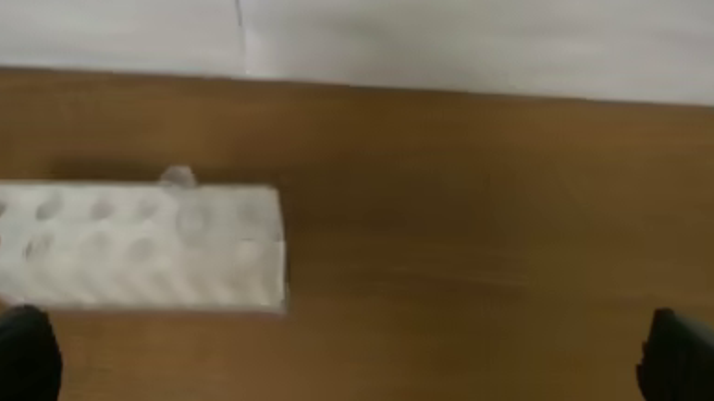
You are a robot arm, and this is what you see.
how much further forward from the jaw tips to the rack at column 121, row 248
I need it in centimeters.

21.1 cm

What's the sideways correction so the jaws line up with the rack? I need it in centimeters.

13.7 cm to the left

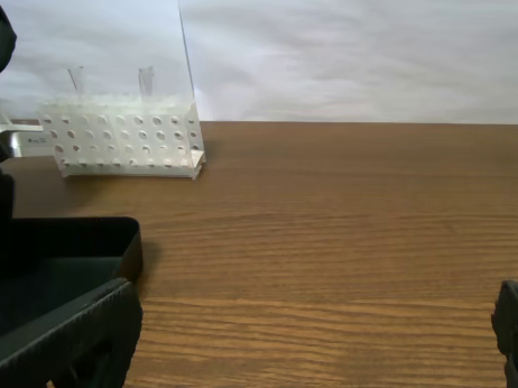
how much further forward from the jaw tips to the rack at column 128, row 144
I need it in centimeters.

34.6 cm

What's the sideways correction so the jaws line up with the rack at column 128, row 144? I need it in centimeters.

23.7 cm to the left

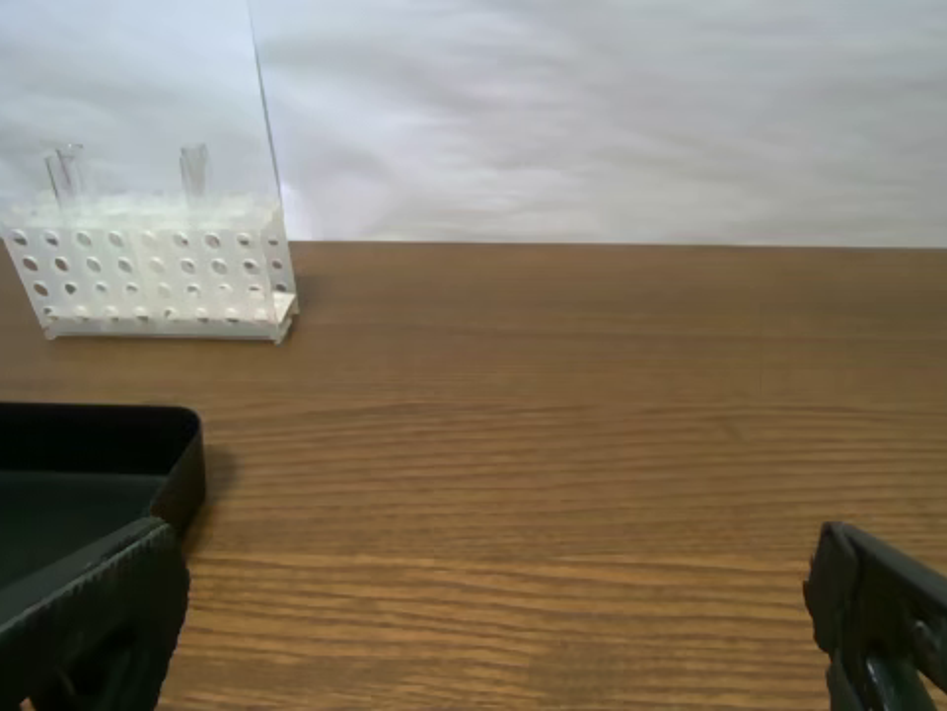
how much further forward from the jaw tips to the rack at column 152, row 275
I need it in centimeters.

34.5 cm

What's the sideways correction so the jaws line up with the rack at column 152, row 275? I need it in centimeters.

24.4 cm to the left

